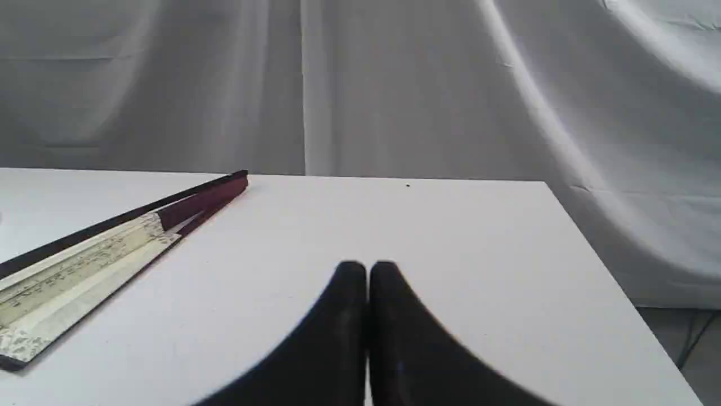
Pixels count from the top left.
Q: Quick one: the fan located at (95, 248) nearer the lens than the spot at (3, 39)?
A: Yes.
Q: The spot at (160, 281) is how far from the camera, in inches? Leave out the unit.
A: 18.8
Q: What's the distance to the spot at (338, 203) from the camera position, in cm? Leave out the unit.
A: 62.4
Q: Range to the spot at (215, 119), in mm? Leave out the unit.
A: 1487
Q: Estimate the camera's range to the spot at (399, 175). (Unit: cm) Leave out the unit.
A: 146.4
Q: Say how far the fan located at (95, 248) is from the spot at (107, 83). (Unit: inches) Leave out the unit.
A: 45.2
